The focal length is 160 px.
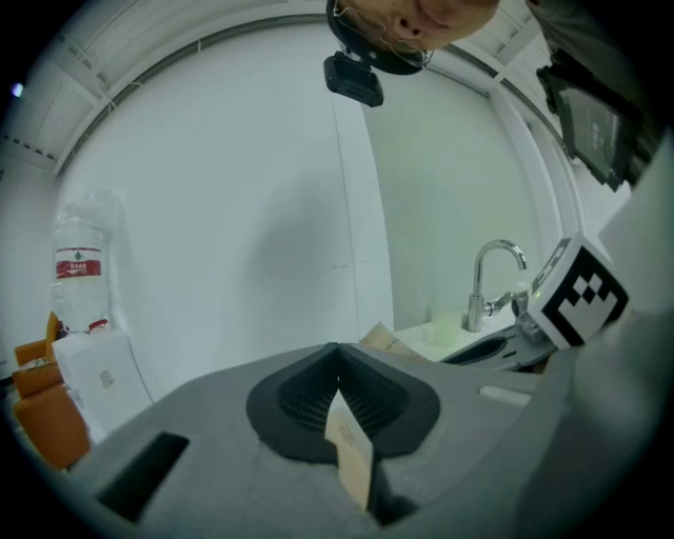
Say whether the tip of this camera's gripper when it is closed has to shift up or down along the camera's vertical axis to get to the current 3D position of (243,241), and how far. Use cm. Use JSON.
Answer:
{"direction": "up", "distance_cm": 12.0}

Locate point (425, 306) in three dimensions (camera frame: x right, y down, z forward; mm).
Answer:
(367, 162, 595)

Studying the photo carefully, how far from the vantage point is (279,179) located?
37.8cm

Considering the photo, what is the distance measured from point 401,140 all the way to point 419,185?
25.7cm

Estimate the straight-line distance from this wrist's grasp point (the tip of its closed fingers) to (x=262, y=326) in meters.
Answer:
0.339

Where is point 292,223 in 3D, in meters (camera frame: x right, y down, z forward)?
(-0.111, -0.109, 0.379)

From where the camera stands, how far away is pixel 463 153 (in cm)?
65.8

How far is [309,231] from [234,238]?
7.78 inches

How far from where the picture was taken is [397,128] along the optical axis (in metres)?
0.616

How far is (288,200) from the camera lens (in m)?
0.379

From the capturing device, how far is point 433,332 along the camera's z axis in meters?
0.368

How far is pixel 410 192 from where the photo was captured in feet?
2.003

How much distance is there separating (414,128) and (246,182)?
861mm

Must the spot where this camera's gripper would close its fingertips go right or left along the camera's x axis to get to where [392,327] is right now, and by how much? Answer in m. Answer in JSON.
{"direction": "right", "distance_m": 0.140}

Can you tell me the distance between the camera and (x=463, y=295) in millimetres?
624

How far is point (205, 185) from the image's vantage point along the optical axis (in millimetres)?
359

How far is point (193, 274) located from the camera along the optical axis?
1.161 ft

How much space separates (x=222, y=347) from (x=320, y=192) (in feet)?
1.647

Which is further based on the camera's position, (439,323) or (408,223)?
(408,223)

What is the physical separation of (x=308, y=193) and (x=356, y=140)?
0.232 metres

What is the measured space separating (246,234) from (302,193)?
0.583ft

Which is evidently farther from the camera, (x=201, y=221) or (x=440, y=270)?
(x=440, y=270)

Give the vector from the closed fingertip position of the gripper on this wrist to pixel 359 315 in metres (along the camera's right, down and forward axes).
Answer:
(0.050, 0.067, 0.279)

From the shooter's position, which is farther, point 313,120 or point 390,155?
point 390,155

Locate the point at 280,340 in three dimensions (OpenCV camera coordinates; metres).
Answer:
(-0.143, 0.187, 0.372)
